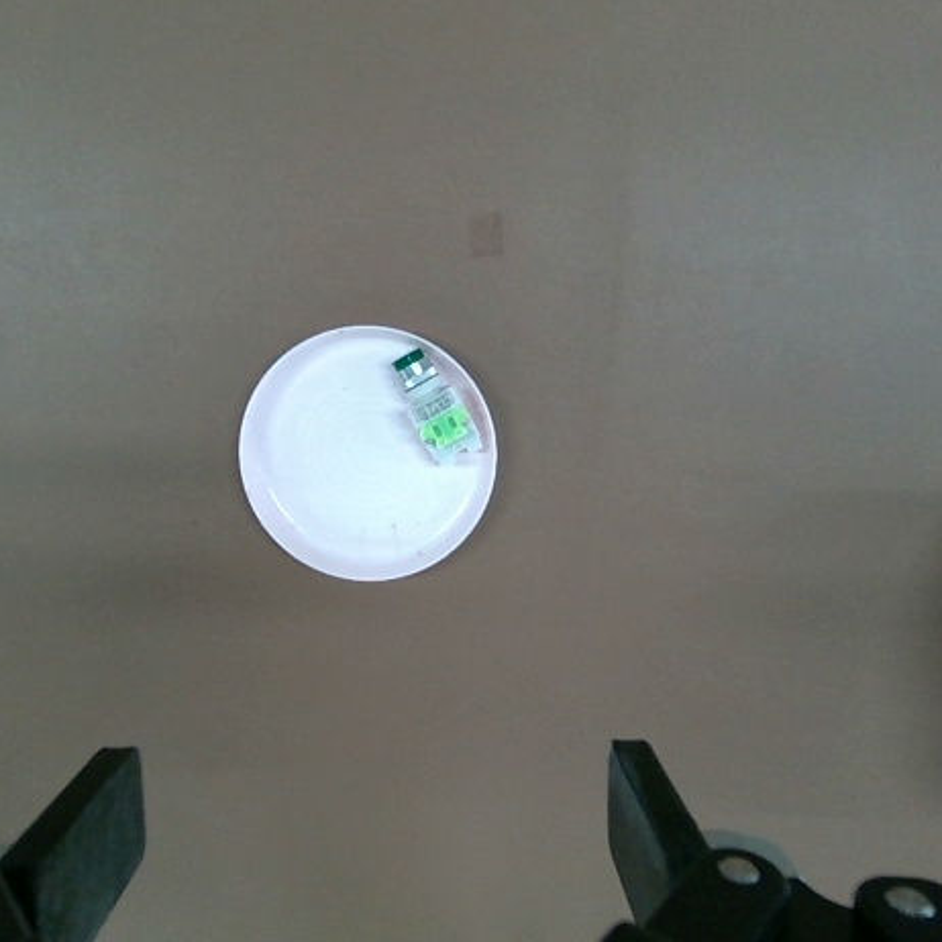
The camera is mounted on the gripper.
the small white round plate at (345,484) horizontal side vs hand:
Left
the small white round plate offset from the jaw tips along pointing direction:
16.7 inches
